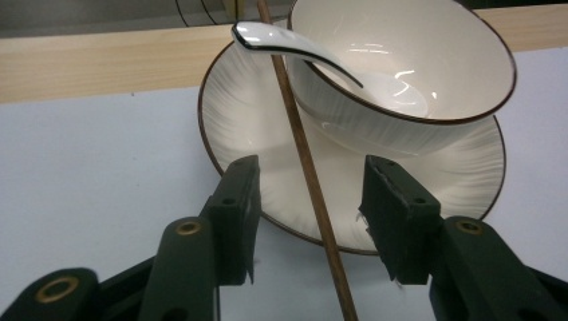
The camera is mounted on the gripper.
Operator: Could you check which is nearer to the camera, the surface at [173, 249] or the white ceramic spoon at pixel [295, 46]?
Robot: surface at [173, 249]
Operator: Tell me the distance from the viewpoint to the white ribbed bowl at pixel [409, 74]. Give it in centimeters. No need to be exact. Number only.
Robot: 17
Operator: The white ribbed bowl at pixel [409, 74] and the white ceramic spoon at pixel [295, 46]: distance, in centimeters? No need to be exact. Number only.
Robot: 9
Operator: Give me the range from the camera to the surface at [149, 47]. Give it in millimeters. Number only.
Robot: 254
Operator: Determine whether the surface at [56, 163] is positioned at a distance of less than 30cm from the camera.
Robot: yes
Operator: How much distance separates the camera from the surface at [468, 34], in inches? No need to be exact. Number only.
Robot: 6
